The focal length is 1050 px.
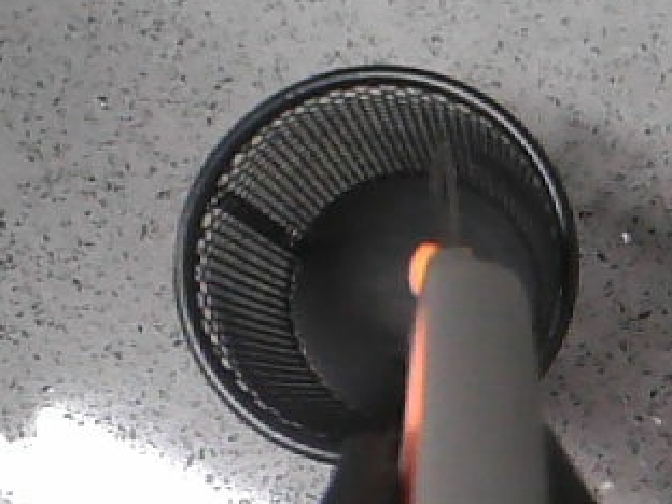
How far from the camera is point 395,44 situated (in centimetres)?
34.1

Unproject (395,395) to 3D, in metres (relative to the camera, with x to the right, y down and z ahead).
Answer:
(0.018, 0.043, 0.319)

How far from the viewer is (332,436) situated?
9.31 inches

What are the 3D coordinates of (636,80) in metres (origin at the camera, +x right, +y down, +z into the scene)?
(0.095, -0.054, 0.325)

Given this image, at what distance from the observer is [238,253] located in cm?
27.0

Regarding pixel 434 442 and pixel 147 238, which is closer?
pixel 434 442

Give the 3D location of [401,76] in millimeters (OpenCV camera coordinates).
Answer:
(15, -40, 239)

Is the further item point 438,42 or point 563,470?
point 438,42

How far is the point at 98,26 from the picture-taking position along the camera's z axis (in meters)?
0.36

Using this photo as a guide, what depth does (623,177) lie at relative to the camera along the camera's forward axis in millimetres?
321

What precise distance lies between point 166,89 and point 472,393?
27.9cm

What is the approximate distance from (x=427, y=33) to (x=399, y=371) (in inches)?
4.31

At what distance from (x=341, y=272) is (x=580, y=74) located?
99mm

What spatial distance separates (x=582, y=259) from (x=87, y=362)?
15.8cm

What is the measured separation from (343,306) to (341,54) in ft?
0.27

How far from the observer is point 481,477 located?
83mm

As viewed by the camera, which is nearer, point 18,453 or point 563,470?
point 563,470

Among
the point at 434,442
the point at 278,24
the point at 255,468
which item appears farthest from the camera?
the point at 278,24

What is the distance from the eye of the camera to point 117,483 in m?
0.34

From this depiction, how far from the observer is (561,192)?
9.00 inches

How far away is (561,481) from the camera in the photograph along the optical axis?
0.321ft

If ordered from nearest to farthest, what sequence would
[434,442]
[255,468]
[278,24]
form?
[434,442] < [255,468] < [278,24]

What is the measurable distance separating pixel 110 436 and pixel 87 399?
14 millimetres
